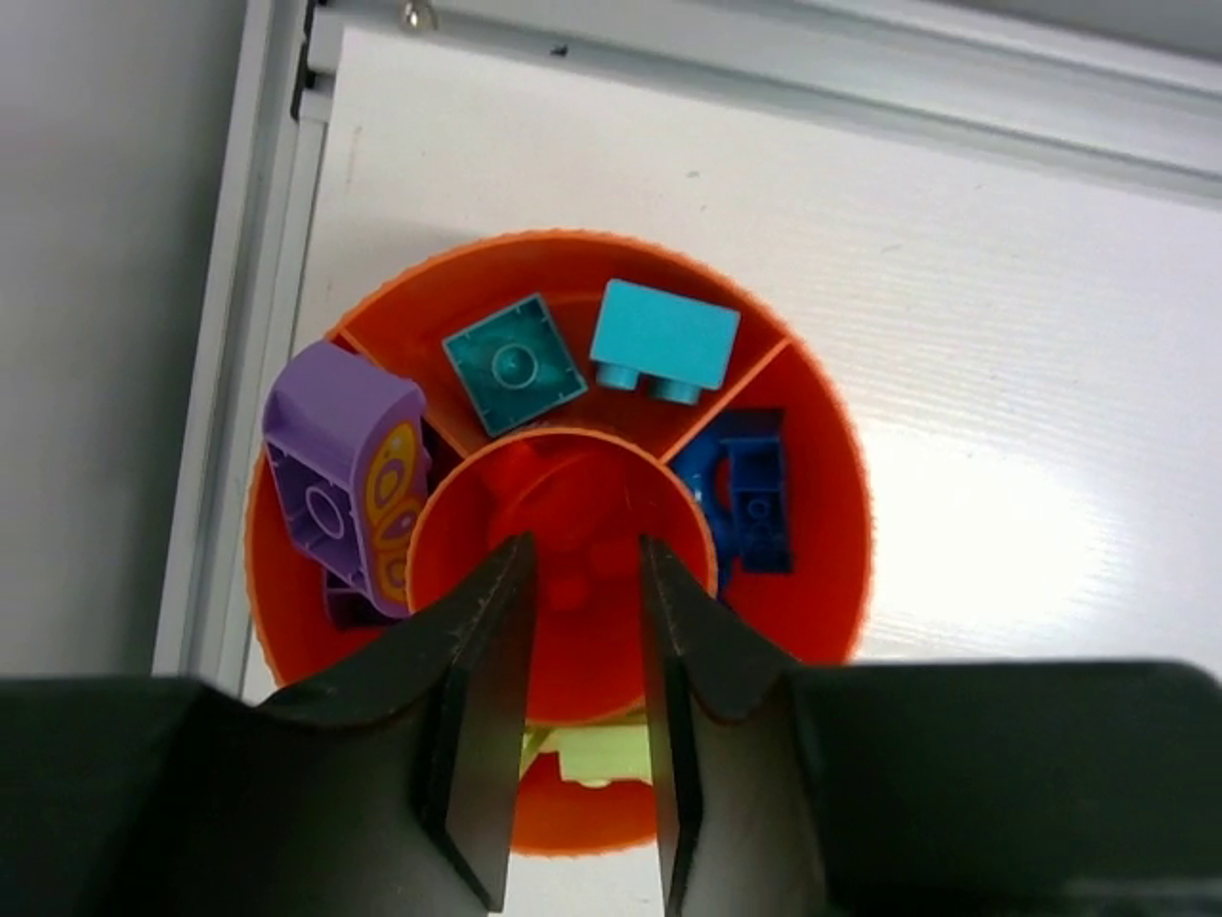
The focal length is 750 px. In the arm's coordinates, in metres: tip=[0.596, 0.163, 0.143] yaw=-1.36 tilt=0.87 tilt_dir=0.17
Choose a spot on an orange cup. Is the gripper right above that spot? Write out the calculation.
Orange cup: pixel (384, 333)
Where the gripper would land: (584, 521)
Offset right in the image ≈ -0.049 m
Offset up in the image ≈ 0.050 m
Image right, in the arm's axes = (cos(yaw), sin(yaw)) = (cos(-1.36), sin(-1.36)) = (0.209, -0.978)
Image up, in the arm's axes = (-sin(yaw), cos(yaw)) = (0.978, 0.209)
Move = offset right * image right + offset up * image up = -0.049 * (0.209, -0.978) + 0.050 * (0.978, 0.209) = (0.039, 0.058) m
New position = tip + move = (0.596, 0.163) + (0.039, 0.058) = (0.635, 0.221) m
Length of the move = sqrt(0.039^2 + 0.058^2) = 0.070 m
Lined up (within 0.02 m)? 0.070 >= 0.02, so no
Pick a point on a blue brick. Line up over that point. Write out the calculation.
Blue brick: pixel (673, 339)
Where the gripper would land: (584, 521)
Offset right in the image ≈ 0.021 m
Offset up in the image ≈ 0.047 m
Image right, in the arm's axes = (cos(yaw), sin(yaw)) = (cos(-1.36), sin(-1.36)) = (0.209, -0.978)
Image up, in the arm's axes = (-sin(yaw), cos(yaw)) = (0.978, 0.209)
Move = offset right * image right + offset up * image up = 0.021 * (0.209, -0.978) + 0.047 * (0.978, 0.209) = (0.050, -0.011) m
New position = tip + move = (0.596, 0.163) + (0.050, -0.011) = (0.646, 0.152) m
Length of the move = sqrt(0.050^2 + (-0.011)^2) = 0.051 m
Lined up before moving (within 0.02 m)? 0.051 >= 0.02, so no
